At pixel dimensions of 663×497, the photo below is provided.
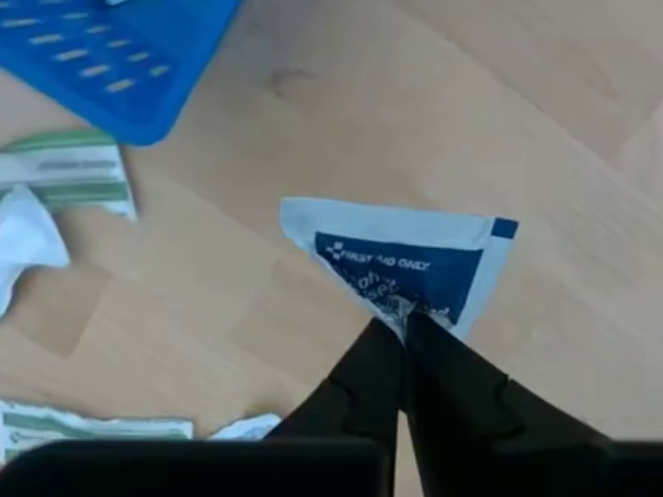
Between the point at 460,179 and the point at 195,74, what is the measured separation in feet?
0.33

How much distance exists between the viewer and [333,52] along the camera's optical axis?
17.0 cm

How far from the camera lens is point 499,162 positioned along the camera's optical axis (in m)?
0.18

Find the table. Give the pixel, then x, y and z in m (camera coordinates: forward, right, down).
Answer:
(629, 104), at (0.170, 0.103, -0.050)

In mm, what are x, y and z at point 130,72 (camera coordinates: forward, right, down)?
(147, -57, -50)

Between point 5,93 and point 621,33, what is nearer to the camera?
point 621,33

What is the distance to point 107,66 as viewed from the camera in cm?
14.2

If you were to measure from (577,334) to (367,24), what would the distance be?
145mm

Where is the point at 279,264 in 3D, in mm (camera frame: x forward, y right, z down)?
(200, -20, 6)

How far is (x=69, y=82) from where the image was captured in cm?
12.5

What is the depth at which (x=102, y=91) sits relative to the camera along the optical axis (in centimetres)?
13.0

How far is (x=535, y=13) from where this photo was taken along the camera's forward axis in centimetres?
16.2

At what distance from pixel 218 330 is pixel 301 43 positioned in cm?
11.5

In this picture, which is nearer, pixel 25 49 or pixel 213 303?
pixel 25 49

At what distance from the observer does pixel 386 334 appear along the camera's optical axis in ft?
0.30

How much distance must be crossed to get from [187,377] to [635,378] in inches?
7.49

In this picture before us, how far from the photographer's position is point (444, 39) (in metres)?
0.17

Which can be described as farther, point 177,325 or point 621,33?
point 177,325
